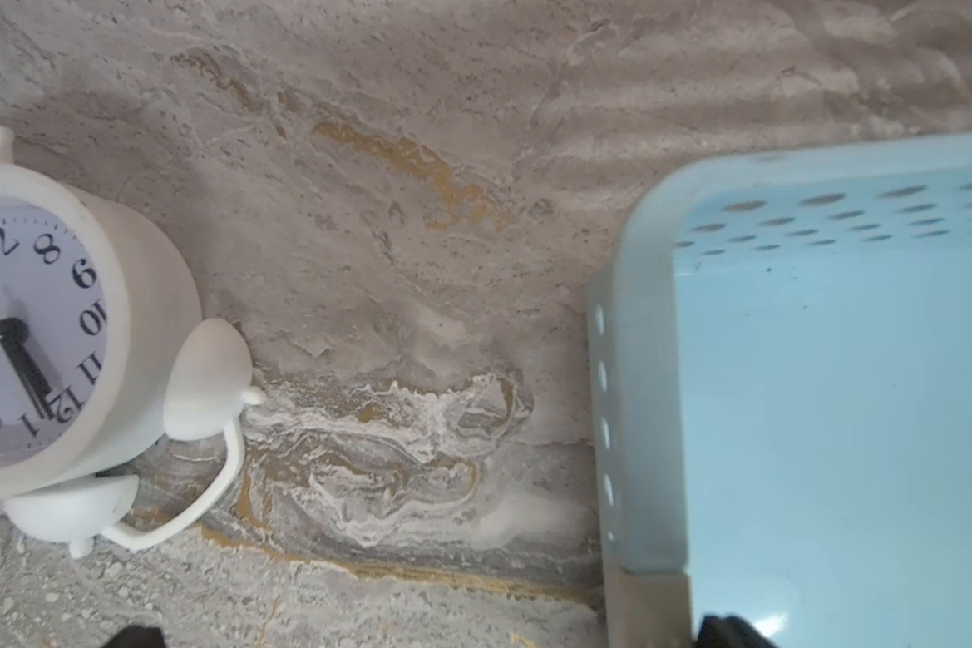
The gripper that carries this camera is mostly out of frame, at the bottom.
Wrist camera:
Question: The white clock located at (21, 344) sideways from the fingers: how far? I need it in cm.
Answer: Approximately 11.6 centimetres left.

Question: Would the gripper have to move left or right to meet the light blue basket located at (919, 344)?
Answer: Right, I think.

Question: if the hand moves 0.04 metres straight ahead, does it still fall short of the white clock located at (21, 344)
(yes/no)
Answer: Yes

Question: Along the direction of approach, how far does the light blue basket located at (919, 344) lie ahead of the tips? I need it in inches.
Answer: About 3.4 inches along the axis.

